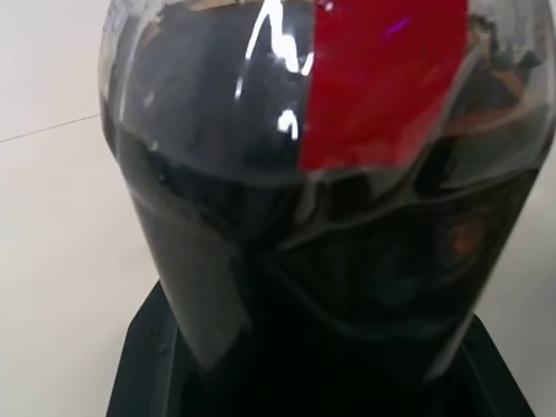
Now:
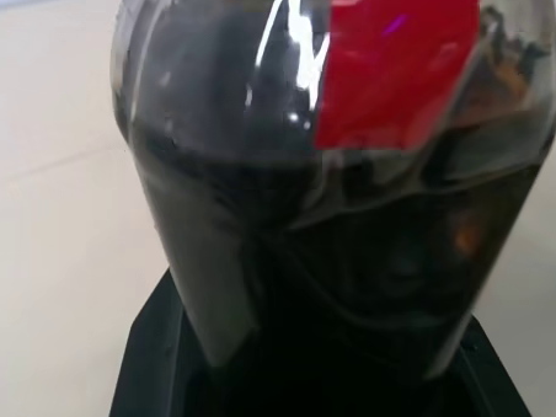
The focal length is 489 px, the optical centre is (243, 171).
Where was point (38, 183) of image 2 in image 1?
[40, 146]
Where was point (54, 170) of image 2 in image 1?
[57, 133]
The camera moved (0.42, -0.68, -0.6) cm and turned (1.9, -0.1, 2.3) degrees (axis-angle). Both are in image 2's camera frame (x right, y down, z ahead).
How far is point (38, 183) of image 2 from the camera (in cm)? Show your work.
Same point in image 1: (40, 146)
Lens distortion: small
Without the rotation = (40, 146) rotated by (-1.9, 0.1, -2.3) degrees = (41, 170)
Shift in y = 170 − 183 = -13 px
Pixels from centre = 170 − 171 = -1 px
Depth = (focal length × move down − pixels from centre × move ahead) / shift = (489 × (-0.68) − (-1) × (-0.6)) / (-13) = (-332.52 − 0.6) / (-13) = -333.12 / (-13) = 25.6 cm
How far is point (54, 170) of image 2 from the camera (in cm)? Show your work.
Same point in image 1: (57, 133)
Lens distortion: small
Without the rotation = (57, 133) rotated by (-1.9, 0.1, -2.3) degrees = (57, 157)
Shift in y = 157 − 170 = -13 px
Pixels from centre = 157 − 171 = -14 px
Depth = (focal length × move down − pixels from centre × move ahead) / shift = (489 × (-0.68) − (-14) × (-0.6)) / (-13) = (-332.52 − 8.4) / (-13) = -340.92 / (-13) = 26.2 cm
